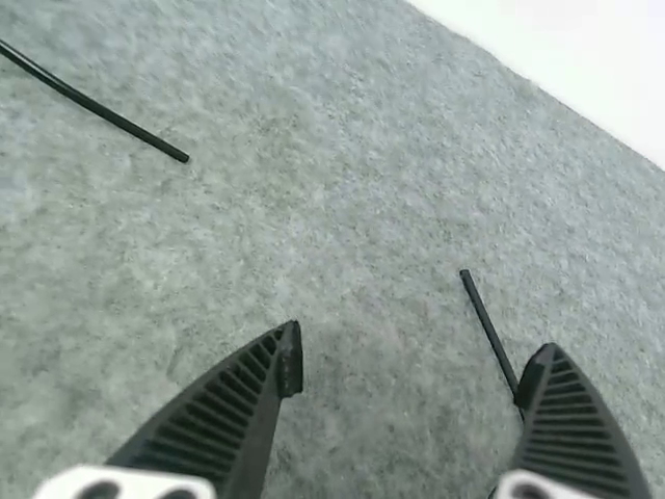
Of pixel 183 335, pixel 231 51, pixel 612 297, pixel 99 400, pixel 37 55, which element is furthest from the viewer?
pixel 612 297

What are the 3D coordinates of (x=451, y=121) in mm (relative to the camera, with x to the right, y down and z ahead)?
(72, -85, 311)

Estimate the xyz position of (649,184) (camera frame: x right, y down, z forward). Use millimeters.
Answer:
(258, -55, 393)

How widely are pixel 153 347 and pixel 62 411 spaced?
0.033 meters

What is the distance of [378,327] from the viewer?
0.213 m

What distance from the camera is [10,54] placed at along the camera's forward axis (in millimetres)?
195

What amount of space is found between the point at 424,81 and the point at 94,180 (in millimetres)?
220

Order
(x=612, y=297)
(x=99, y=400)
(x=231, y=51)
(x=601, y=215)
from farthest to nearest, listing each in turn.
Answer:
1. (x=601, y=215)
2. (x=612, y=297)
3. (x=231, y=51)
4. (x=99, y=400)

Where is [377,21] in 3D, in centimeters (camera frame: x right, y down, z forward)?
(2.5, -15.8, 32.6)

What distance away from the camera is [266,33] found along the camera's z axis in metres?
0.271

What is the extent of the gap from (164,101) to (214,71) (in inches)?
1.41

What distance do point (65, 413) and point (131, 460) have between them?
0.298ft

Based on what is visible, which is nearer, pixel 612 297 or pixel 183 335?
pixel 183 335

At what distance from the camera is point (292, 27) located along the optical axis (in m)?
0.283

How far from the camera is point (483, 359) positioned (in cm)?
23.2

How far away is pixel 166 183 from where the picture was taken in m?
0.200

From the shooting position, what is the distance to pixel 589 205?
338 mm

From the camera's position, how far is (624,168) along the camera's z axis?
0.385 m

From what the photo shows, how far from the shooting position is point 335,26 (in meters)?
0.302

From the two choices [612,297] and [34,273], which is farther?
[612,297]

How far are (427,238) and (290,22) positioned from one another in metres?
0.156

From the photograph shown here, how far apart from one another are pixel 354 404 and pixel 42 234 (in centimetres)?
13.4
